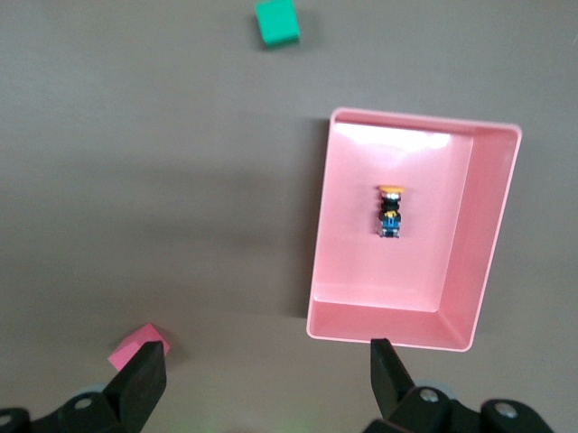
Order the surface at <441, 122> and the surface at <265, 202> by distance to the camera: which is closest? the surface at <441, 122>
Compute the depth of the surface at <442, 200> in camera coordinates. 55.6 cm
camera to the surface at <295, 244> distance pls 57.8 cm
Out of the surface at <517, 161> and the surface at <32, 385>, which is closer in? the surface at <517, 161>
The surface at <137, 180> is how far from the camera? 55.9 cm
